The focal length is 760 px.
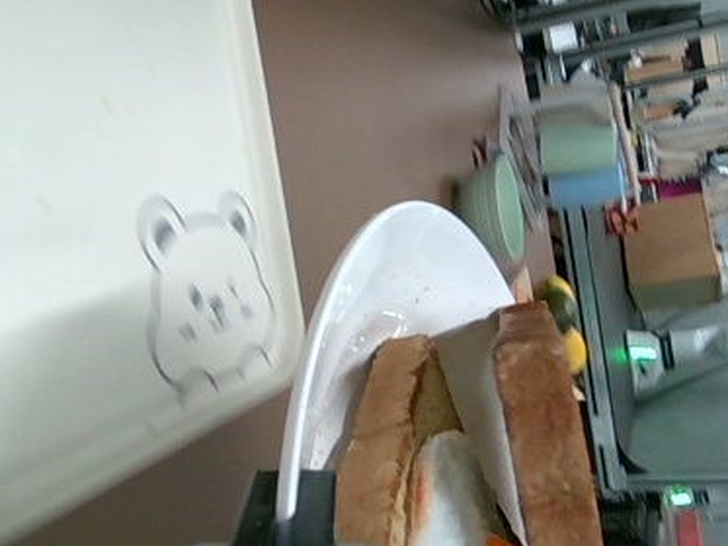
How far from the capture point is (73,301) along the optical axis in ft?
1.020

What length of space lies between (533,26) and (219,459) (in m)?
1.189

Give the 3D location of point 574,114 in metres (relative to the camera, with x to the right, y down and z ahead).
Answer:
(0.323, -0.246, 1.161)

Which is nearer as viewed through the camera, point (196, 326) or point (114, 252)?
point (114, 252)

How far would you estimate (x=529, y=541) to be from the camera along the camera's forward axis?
0.193m

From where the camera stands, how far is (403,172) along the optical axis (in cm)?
72.4

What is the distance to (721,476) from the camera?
2188mm

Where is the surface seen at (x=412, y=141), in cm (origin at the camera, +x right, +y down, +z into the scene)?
(4.9, -13.4, 76.2)

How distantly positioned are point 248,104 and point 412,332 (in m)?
0.262

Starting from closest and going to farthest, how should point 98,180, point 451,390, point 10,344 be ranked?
point 451,390 < point 10,344 < point 98,180

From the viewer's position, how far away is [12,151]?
0.289 m

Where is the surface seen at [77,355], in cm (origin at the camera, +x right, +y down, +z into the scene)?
(-11.9, 3.4, 31.0)

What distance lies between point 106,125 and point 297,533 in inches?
10.12

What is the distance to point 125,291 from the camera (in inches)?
13.45

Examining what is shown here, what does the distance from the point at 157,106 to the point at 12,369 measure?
158 mm

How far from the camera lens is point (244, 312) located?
1.415 feet

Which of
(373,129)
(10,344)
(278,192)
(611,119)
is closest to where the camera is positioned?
(10,344)

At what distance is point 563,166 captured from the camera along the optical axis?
3.786 feet

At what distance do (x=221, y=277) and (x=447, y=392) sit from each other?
0.696 feet

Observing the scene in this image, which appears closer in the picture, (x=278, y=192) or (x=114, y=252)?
(x=114, y=252)

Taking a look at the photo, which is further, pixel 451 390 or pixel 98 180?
pixel 98 180

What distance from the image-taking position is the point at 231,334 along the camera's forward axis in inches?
16.37

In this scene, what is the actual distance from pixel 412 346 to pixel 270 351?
231mm
